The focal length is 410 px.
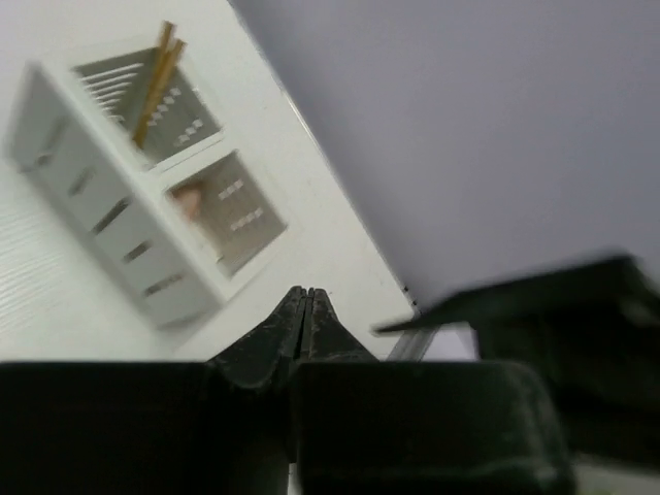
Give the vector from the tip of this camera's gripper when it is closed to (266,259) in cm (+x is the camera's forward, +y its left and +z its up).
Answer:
(15.7, 3.7, 1.1)

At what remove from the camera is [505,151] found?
1.680ft

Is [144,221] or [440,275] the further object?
[440,275]

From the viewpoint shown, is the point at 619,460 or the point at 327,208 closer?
the point at 619,460

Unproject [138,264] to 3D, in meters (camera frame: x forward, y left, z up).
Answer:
(0.296, 0.135, -0.010)

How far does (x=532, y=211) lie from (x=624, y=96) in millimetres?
161

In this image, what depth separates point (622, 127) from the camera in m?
0.44

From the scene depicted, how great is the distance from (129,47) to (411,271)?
52.3cm

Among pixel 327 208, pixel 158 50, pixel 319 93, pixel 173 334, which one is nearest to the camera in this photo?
pixel 158 50

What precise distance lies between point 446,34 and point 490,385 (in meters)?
0.54

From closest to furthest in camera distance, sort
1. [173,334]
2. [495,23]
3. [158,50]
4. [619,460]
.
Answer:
[619,460], [158,50], [173,334], [495,23]

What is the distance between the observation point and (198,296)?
0.28 metres

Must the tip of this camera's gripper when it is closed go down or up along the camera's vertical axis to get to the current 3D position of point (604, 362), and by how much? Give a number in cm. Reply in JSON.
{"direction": "down", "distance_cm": 3.5}

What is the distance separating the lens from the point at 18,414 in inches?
1.25

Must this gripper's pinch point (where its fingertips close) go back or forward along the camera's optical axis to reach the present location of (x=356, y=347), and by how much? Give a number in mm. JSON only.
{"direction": "back", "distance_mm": 60}

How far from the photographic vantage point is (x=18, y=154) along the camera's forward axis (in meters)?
0.30

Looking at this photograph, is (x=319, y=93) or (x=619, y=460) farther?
(x=319, y=93)

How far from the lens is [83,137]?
0.24 metres

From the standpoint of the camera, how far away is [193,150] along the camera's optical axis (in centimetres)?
28.7

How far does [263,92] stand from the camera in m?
0.54

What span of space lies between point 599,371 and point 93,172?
0.31 metres

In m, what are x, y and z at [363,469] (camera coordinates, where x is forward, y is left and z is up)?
(0.029, -0.003, -0.016)

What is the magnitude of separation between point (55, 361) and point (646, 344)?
0.22 metres

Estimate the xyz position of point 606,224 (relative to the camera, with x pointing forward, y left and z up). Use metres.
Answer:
(0.494, -0.351, 0.033)

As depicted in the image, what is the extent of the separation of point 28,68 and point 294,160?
29.7cm

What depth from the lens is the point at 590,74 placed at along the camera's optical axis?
0.43 m

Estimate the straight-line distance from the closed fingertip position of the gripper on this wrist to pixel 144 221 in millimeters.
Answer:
160
